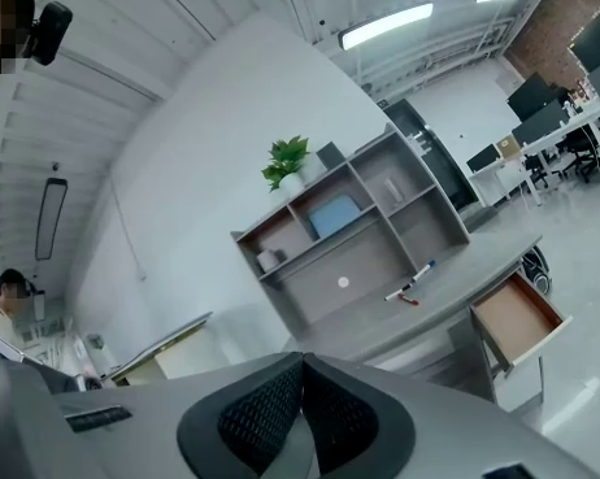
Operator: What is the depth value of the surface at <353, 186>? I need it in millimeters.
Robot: 889 millimetres
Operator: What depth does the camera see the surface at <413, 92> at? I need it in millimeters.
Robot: 2921 millimetres
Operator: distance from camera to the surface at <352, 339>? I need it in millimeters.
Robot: 552 millimetres
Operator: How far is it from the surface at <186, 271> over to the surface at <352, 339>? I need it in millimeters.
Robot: 1113 millimetres
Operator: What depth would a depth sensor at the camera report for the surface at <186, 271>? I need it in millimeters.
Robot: 1177 millimetres
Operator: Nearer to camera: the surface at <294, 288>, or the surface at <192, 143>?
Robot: The surface at <294, 288>
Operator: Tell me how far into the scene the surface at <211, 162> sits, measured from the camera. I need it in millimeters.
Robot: 1114 millimetres
